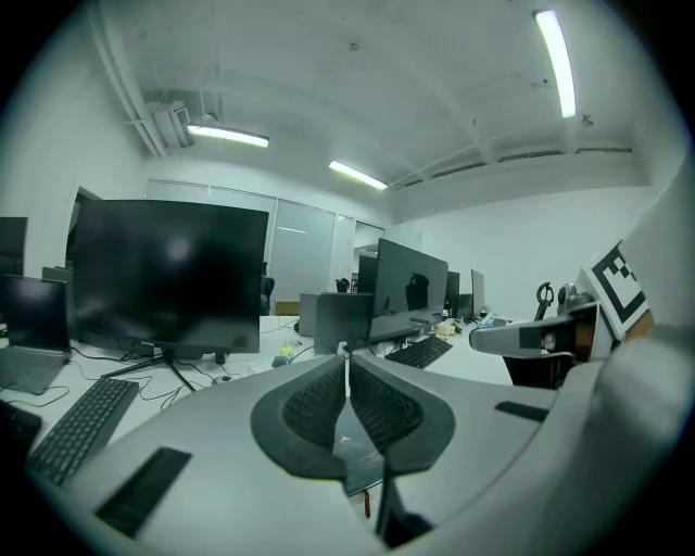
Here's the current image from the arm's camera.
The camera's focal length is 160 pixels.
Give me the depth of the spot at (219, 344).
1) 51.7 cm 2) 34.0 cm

2

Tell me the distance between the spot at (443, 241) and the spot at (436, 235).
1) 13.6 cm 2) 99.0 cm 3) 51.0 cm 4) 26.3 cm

4

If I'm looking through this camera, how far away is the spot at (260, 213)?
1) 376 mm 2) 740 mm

1

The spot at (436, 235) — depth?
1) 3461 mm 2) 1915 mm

1

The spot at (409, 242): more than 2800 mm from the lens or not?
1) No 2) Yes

2

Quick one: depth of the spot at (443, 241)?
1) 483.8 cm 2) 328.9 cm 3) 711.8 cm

2

